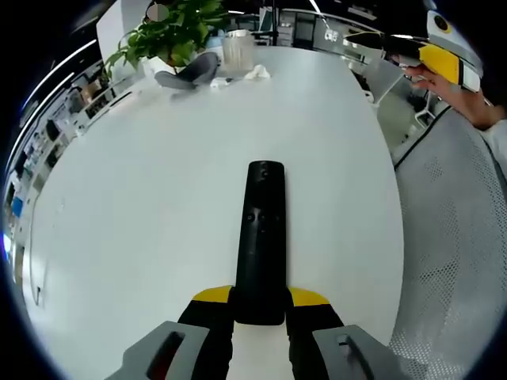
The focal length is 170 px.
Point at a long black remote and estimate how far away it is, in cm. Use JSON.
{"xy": [259, 294], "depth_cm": 10.1}
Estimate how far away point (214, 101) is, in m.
0.281
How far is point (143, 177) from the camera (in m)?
0.188
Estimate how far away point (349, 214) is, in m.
0.159
